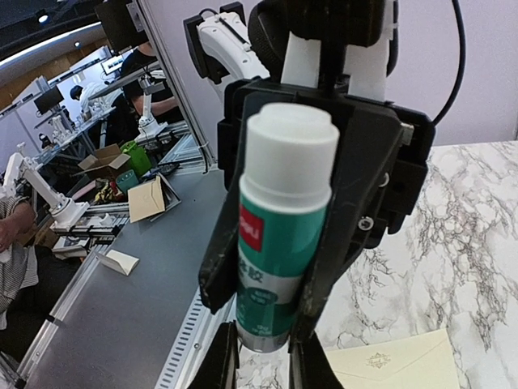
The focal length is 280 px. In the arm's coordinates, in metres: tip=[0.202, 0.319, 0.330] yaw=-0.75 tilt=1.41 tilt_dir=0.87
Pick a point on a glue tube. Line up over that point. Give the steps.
Glue tube: at (292, 141)
Going straight down, the gripper lands at: (255, 334)
Error right in the image ≈ 0.026 m
Error up in the image ≈ -0.003 m
Image right, in the arm's axes = (cos(yaw), sin(yaw)) = (cos(-0.75), sin(-0.75)) = (0.732, -0.682)
Image up, in the arm's axes = (-sin(yaw), cos(yaw)) = (0.682, 0.732)
Move = error right × image right + error up × image up = 0.026 × (0.732, -0.682) + (-0.003) × (0.682, 0.732) = (0.017, -0.020) m
Target = tip + move = (0.202, 0.319) + (0.017, -0.020) = (0.219, 0.299) m
Distance to move = √(0.017² + (-0.020)²) = 0.026 m
Already lined up (within 0.02 m)? 0.026 ≥ 0.02, so no
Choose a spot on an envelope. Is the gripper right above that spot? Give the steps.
Envelope: at (419, 361)
Going straight down, the gripper lands at: (255, 334)
Error right in the image ≈ 0.148 m
Error up in the image ≈ 0.054 m (measured in the arm's xy plane; from this camera angle, the point appears below the landing spot)
Image right, in the arm's axes = (cos(yaw), sin(yaw)) = (cos(-0.75), sin(-0.75)) = (0.732, -0.682)
Image up, in the arm's axes = (-sin(yaw), cos(yaw)) = (0.682, 0.732)
Move = error right × image right + error up × image up = 0.148 × (0.732, -0.682) + 0.054 × (0.682, 0.732) = (0.145, -0.061) m
Target = tip + move = (0.202, 0.319) + (0.145, -0.061) = (0.347, 0.258) m
Distance to move = √(0.145² + (-0.061)²) = 0.157 m
Lined up (within 0.02 m)? 0.157 ≥ 0.02, so no
